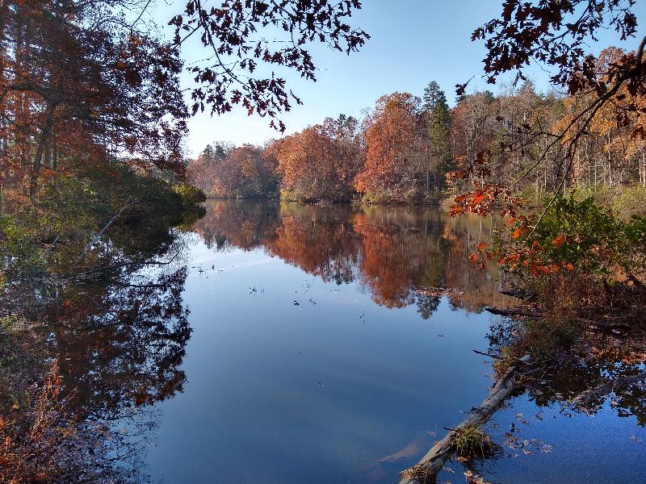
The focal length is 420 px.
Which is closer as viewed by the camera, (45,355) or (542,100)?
(45,355)

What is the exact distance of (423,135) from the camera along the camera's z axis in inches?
2089

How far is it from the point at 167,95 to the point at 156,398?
4.54 m

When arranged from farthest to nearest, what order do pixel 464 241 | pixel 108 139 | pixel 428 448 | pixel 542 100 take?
pixel 542 100 → pixel 464 241 → pixel 108 139 → pixel 428 448

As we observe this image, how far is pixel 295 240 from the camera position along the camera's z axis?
2409cm

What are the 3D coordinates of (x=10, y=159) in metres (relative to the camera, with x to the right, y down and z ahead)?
(-13.07, -3.47, 17.70)

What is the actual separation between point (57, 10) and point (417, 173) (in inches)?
1607

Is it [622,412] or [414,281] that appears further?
[414,281]

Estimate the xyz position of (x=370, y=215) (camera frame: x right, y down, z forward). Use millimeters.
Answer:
(4336, -2409, 38812)

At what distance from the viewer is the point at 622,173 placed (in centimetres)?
2881

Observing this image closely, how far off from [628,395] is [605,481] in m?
2.11

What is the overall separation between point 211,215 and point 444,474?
39.0 meters

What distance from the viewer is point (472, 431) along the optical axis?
483cm

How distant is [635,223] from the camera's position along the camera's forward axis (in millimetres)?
9031

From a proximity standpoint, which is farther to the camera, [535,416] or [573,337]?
[573,337]

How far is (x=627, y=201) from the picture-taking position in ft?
70.3

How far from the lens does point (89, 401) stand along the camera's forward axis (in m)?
5.79

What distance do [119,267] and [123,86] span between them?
6.43 meters

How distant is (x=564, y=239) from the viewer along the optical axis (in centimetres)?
321

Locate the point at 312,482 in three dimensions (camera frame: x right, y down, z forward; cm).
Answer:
(-10, 249, 438)

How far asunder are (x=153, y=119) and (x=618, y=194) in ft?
82.1

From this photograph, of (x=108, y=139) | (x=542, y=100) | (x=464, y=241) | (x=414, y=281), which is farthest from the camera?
(x=542, y=100)

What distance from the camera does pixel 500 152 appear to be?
361cm
